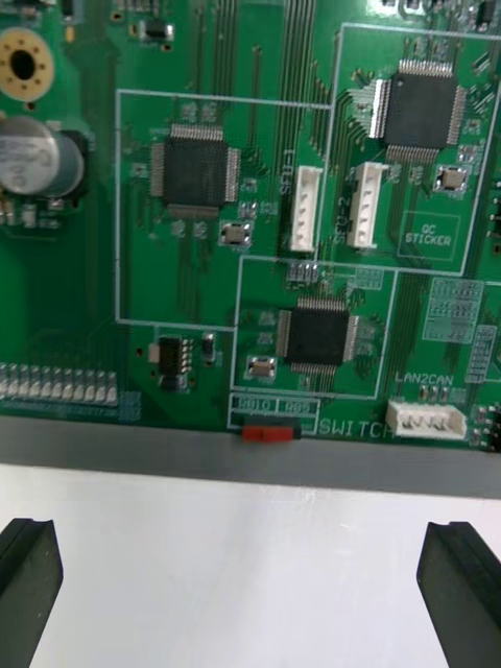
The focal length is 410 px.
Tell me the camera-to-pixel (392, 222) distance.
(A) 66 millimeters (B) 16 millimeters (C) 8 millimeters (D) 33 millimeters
A
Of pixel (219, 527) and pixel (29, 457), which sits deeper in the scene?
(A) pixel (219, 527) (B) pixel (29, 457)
A
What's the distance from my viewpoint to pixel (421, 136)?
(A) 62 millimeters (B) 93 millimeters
A
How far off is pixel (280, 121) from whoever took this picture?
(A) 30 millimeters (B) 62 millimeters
B
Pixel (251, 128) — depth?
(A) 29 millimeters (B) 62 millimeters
B
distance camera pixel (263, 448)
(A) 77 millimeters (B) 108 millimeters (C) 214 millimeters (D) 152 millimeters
A
